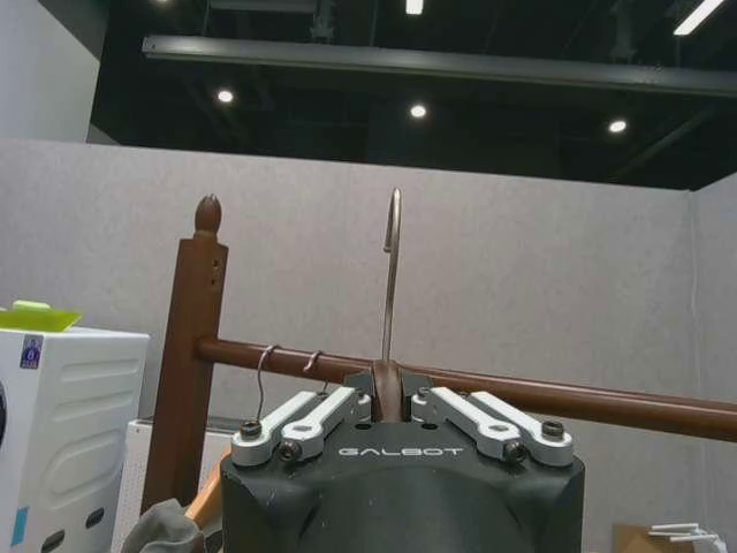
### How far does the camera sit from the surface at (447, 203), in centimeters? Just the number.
200.9

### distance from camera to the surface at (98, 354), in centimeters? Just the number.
152.1

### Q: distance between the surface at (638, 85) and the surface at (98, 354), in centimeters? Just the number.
367.8

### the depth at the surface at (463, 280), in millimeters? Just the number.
1963

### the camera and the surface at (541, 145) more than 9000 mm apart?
no

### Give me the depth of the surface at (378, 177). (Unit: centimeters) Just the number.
203.5

